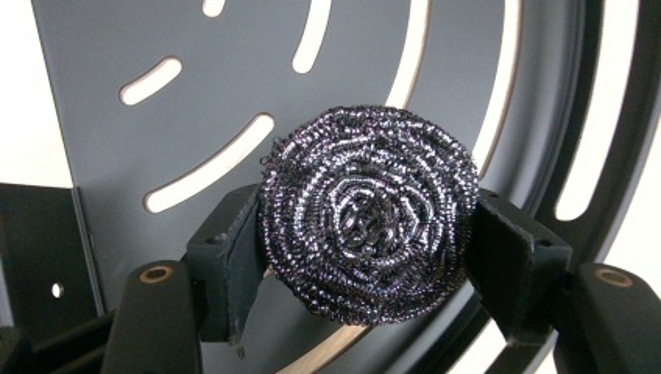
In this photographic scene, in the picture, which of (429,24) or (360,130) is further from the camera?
(429,24)

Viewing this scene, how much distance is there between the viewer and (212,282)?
66 millimetres

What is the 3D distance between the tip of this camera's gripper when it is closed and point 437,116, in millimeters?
55

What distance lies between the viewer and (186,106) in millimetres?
130

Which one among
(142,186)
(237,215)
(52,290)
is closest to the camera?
(237,215)

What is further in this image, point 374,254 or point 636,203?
point 636,203

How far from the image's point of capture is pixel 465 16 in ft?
0.464

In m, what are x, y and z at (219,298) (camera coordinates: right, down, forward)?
(-0.022, 0.022, 0.067)

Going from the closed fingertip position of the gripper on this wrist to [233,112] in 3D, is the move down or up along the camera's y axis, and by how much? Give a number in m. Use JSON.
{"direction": "up", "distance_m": 0.036}

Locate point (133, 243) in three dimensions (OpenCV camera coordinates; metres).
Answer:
(-0.073, 0.021, 0.125)

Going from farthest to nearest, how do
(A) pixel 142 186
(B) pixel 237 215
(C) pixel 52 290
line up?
(A) pixel 142 186, (C) pixel 52 290, (B) pixel 237 215

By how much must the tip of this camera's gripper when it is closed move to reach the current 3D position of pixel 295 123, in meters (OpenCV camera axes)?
(-0.023, -0.032, 0.019)

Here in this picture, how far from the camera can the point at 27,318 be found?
91 mm

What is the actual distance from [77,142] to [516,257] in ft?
0.484

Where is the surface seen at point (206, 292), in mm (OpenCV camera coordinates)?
(-25, 21, 67)

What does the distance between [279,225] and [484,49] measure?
0.396 ft

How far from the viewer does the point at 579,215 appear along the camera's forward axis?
0.378ft

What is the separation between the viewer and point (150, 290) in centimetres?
6.1

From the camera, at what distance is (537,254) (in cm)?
6.6

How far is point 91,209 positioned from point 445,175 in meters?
0.124

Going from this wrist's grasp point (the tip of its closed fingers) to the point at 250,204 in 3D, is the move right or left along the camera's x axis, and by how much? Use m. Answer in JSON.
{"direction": "left", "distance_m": 0.030}

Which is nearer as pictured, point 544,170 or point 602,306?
point 602,306

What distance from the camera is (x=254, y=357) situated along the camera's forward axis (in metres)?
0.127

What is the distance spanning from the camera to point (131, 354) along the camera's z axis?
4.8 centimetres

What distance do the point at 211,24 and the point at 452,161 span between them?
110 millimetres

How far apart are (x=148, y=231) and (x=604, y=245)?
0.498 feet

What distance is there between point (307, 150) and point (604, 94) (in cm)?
14.6
